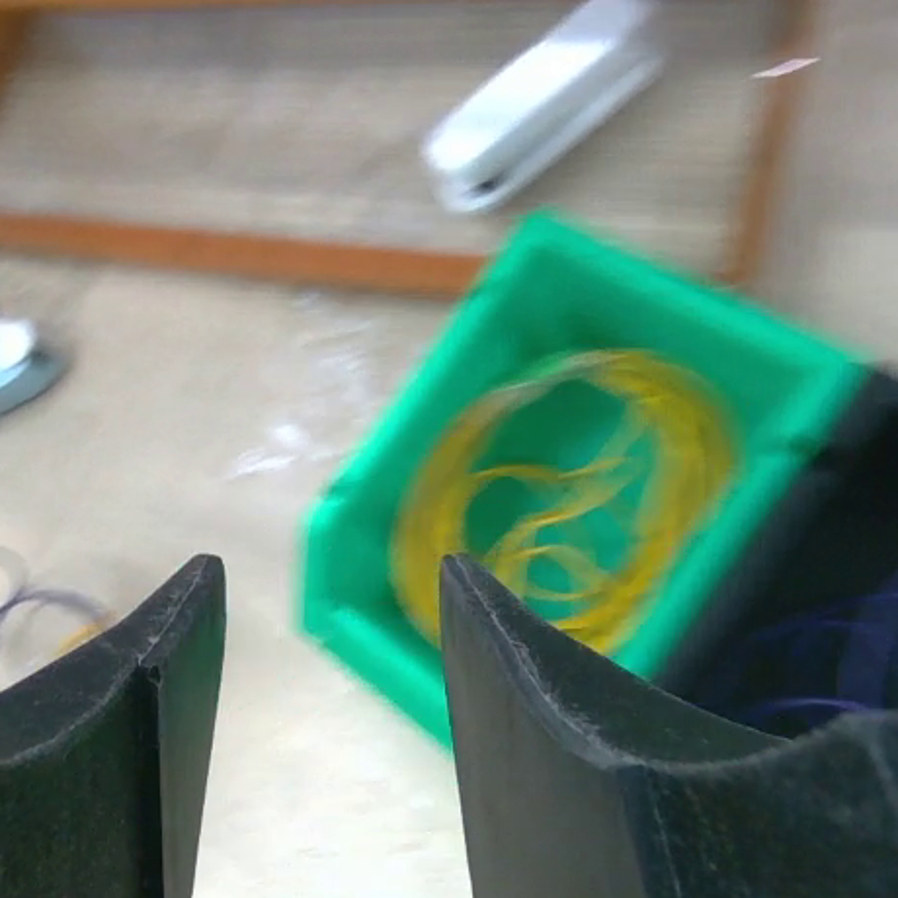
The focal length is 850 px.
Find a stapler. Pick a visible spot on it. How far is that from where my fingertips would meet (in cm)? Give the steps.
Where the fingertips would meet: at (330, 569), depth ≈ 15.0 cm
Stapler: at (590, 67), depth ≈ 34.0 cm
Forward = object depth − fingertip depth = 34.0 − 15.0 = 19.0 cm
Right of the fingertips ≈ 10.3 cm
Down from the fingertips ≈ -18.3 cm
Distance = √(forward² + right² + down²) = √(19.0² + 10.3² + (-18.3)²) = 28.3 cm
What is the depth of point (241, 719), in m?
0.377
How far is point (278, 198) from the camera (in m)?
0.451
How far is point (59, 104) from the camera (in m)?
0.539
